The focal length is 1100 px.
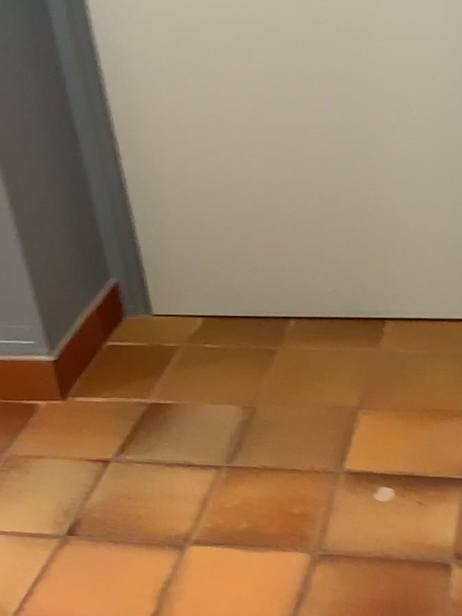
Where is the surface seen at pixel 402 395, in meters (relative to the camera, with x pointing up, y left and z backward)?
(-0.20, -0.38, -2.43)

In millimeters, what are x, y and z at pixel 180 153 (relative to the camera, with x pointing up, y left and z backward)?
(374, 120, -2683)

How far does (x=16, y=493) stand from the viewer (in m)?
2.31

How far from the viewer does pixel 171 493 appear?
7.35ft

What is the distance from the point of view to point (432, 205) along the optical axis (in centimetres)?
256

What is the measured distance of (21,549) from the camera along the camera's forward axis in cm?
214

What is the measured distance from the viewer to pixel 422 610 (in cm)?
184

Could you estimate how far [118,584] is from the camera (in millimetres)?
2018

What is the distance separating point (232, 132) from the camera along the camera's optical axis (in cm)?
261

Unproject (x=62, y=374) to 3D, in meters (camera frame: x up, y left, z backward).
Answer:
(-0.16, 0.40, -2.66)

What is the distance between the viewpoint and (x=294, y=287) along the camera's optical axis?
2.77 m

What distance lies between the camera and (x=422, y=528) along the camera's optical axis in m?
2.03

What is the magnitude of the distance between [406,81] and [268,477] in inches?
36.6
